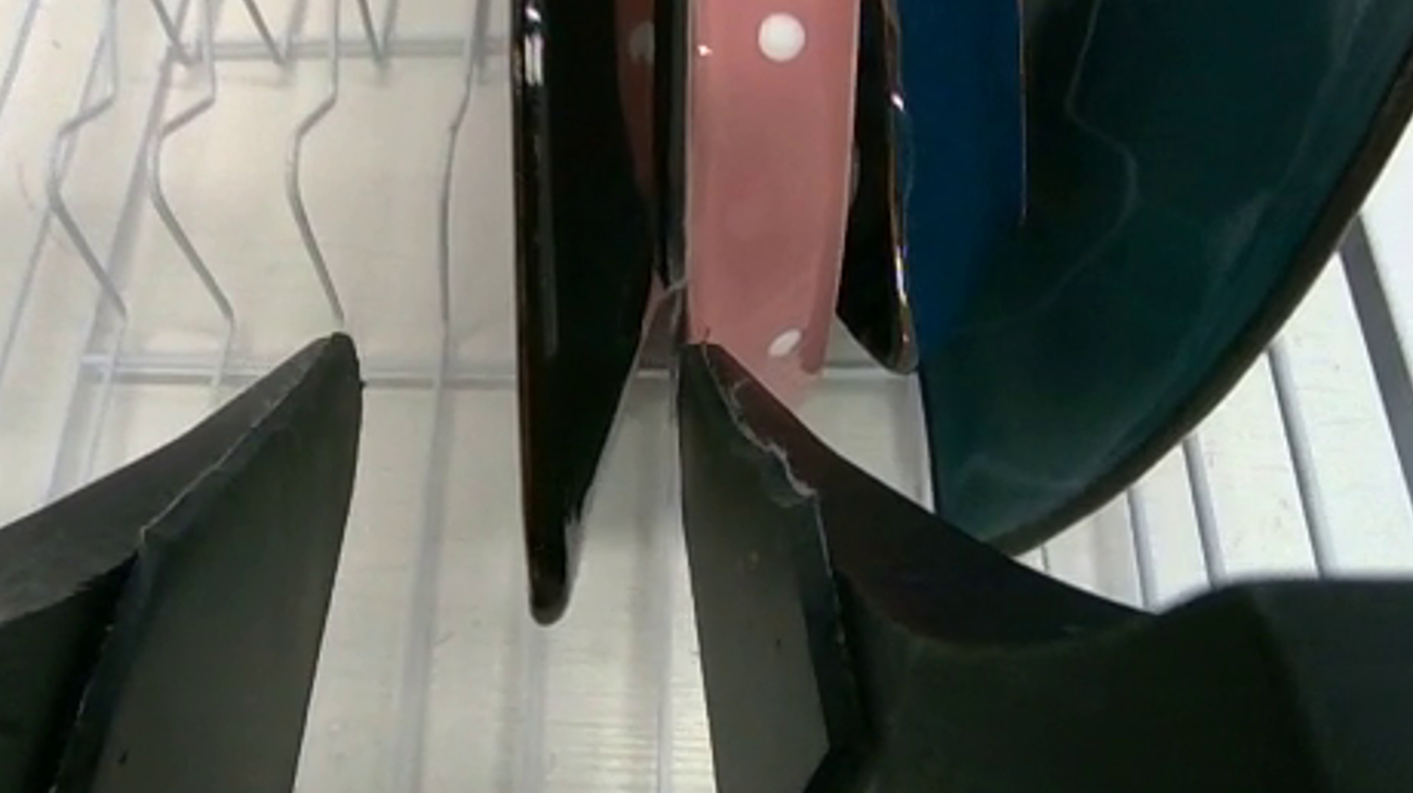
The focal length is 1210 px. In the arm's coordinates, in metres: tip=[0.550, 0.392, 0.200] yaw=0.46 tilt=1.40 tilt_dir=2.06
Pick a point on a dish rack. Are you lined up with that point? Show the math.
Dish rack: pixel (213, 142)
Going straight down, the gripper lands at: (627, 641)
Offset right in the image: about -0.125 m
Offset up in the image: about 0.148 m
Image right, in the arm's axes = (cos(yaw), sin(yaw)) = (cos(0.46), sin(0.46)) = (0.896, 0.444)
Image up, in the arm's axes = (-sin(yaw), cos(yaw)) = (-0.444, 0.896)
Move = offset right * image right + offset up * image up = -0.125 * (0.896, 0.444) + 0.148 * (-0.444, 0.896) = (-0.178, 0.077) m
Target = tip + move = (0.550, 0.392) + (-0.178, 0.077) = (0.372, 0.469) m
Length of the move = sqrt((-0.178)^2 + 0.077^2) = 0.194 m
Lined up (within 0.02 m)? 0.194 >= 0.02, so no
